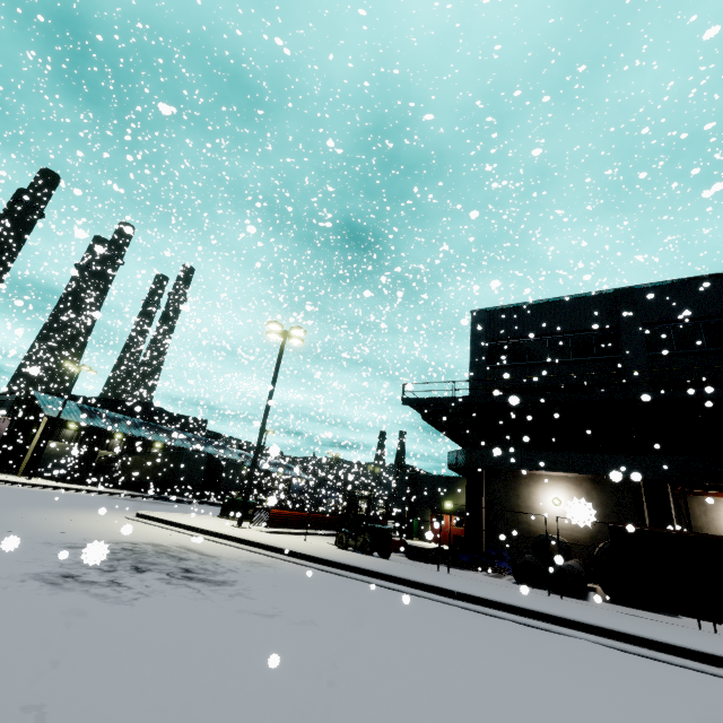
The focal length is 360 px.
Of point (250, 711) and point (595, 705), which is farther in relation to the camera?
point (595, 705)

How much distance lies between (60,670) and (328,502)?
7577 cm

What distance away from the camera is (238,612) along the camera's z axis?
573 centimetres

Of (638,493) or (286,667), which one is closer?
(286,667)

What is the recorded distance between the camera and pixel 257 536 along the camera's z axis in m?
14.1

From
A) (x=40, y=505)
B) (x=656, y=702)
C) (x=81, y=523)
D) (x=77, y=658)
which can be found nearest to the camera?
(x=77, y=658)

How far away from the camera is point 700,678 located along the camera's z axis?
593 centimetres

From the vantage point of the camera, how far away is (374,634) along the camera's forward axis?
568 cm

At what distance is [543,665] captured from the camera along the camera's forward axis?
213 inches

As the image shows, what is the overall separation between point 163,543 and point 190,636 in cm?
775

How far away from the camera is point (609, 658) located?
247 inches

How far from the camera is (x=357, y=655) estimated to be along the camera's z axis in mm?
4746

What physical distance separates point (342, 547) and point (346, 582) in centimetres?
604

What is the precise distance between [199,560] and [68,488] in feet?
84.9

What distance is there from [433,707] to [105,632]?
12.8ft

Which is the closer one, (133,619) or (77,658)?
(77,658)

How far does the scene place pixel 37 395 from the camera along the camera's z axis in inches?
1417

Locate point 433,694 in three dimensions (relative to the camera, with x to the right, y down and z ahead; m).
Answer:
(0.79, 3.68, 4.00)

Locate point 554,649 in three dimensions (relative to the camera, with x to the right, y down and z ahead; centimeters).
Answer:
(336, 501, 630)

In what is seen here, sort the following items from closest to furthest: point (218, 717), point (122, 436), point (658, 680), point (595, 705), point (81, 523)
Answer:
point (218, 717) → point (595, 705) → point (658, 680) → point (81, 523) → point (122, 436)

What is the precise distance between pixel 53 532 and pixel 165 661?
927 centimetres

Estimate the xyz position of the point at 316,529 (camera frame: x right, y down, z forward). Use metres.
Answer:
(-2.62, 9.87, 21.27)

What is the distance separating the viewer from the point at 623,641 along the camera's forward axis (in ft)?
23.3
